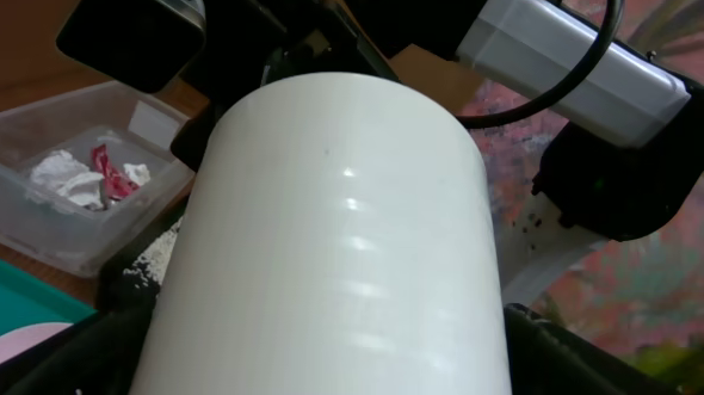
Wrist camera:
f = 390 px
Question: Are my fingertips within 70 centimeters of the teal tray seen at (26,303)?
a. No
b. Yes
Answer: b. Yes

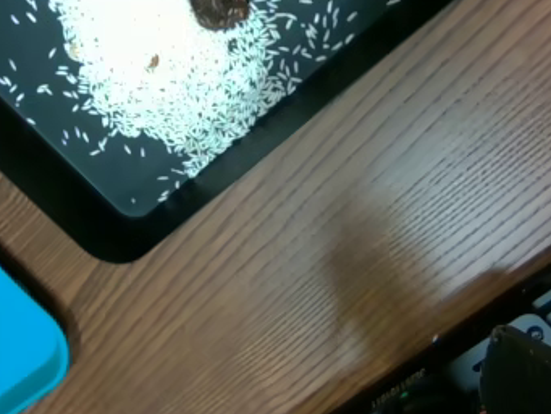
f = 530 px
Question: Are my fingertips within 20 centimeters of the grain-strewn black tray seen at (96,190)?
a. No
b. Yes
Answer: a. No

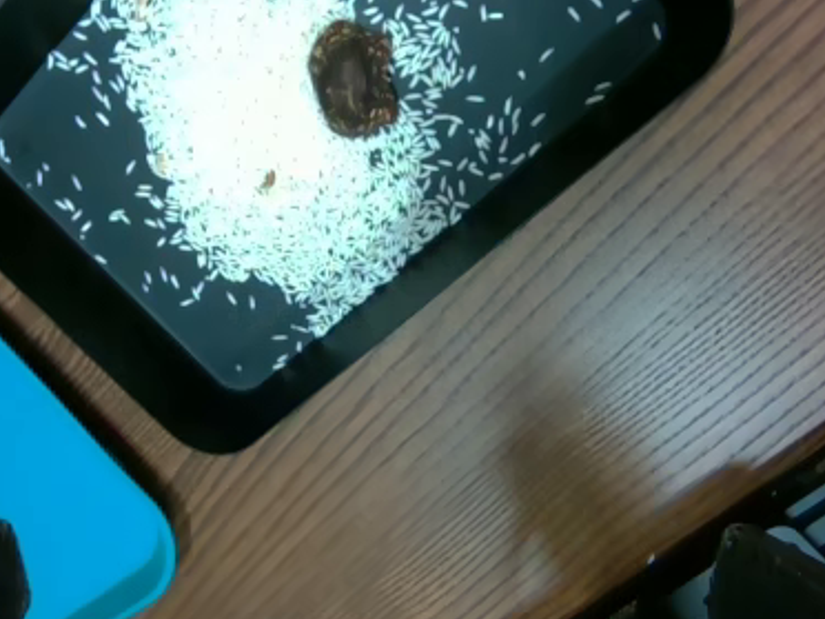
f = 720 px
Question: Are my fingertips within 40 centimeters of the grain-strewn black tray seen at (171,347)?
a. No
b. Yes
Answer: b. Yes

